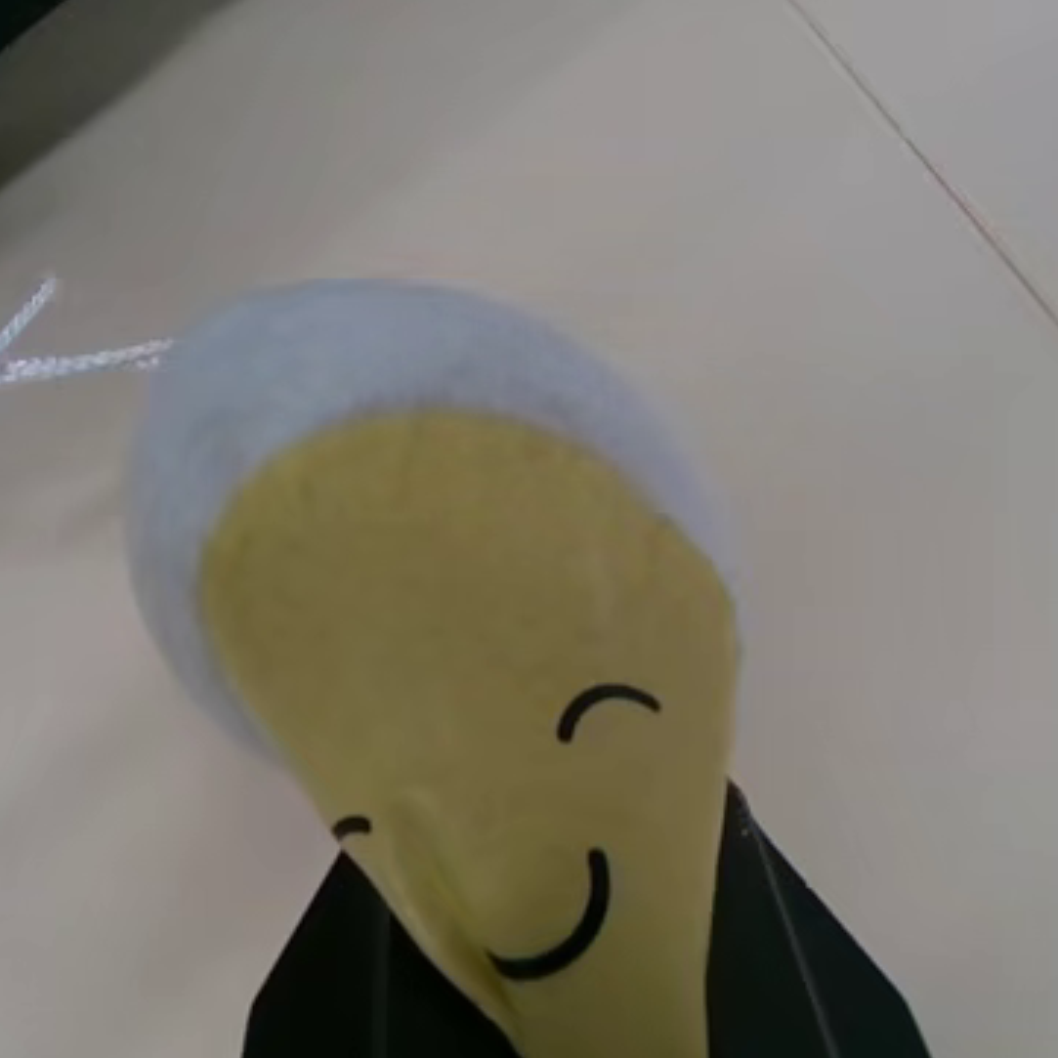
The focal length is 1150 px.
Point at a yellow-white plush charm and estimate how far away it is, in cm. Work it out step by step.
Location: (426, 543)
Edges: (345, 843), (732, 589)
Size in the image = √((732 − 345)² + (843 − 589)²) = 463 px
Actual size ≈ 2.8 cm
Distance from the camera = focal length × actual size / size in the image = 1150 × 2.8 / 463 = 7.0 cm
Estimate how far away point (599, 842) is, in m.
0.061
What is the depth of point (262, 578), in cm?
7.1
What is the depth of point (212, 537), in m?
0.074
